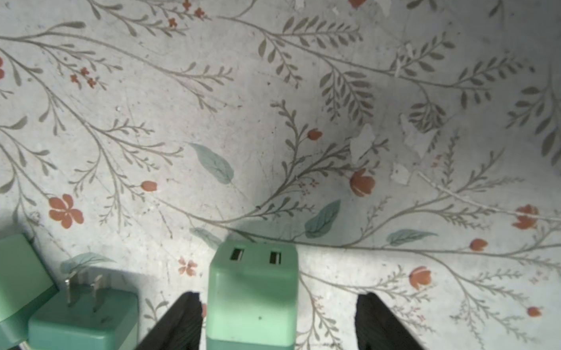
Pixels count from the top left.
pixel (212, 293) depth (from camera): 0.12 m
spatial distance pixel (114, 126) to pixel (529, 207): 0.21 m
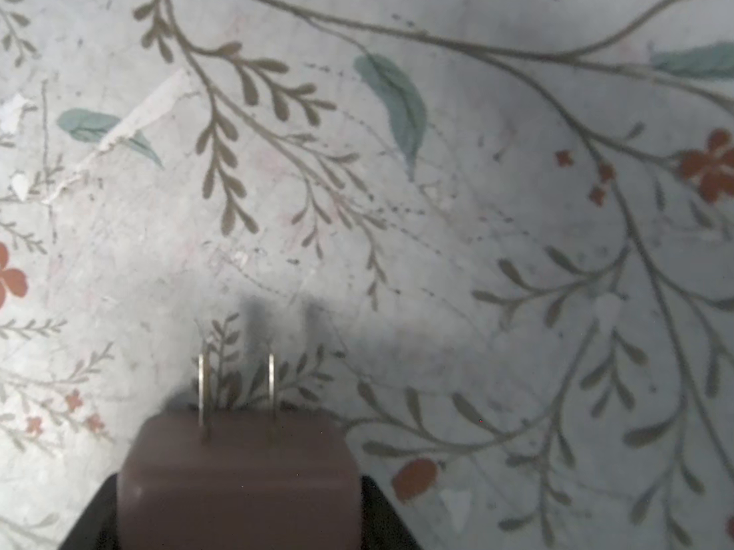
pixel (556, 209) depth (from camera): 0.11 m
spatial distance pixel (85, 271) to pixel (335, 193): 0.06 m
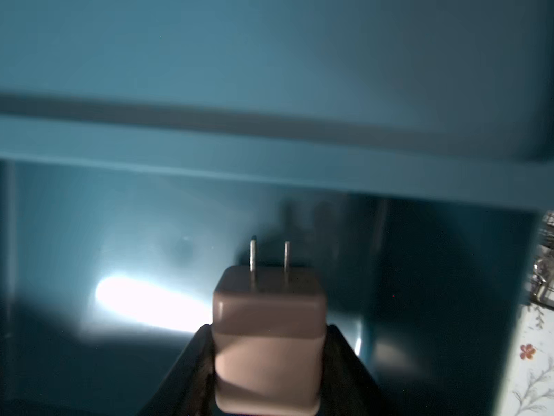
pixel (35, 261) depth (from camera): 0.11 m
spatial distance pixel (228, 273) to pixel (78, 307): 0.09 m
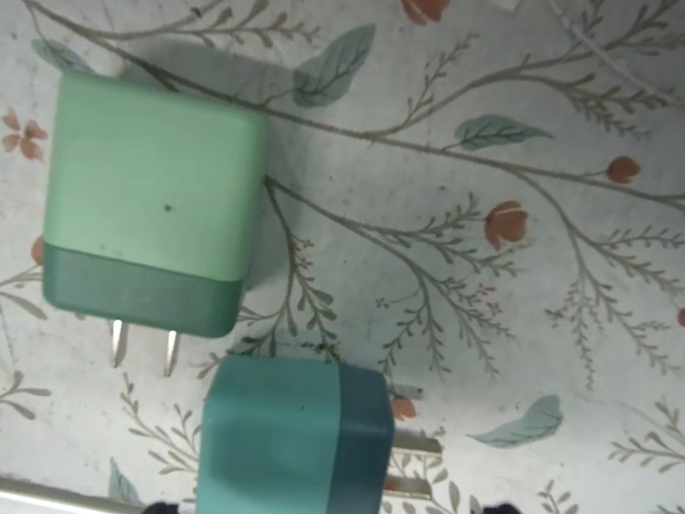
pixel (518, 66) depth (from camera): 0.12 m
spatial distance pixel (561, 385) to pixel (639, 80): 0.08 m
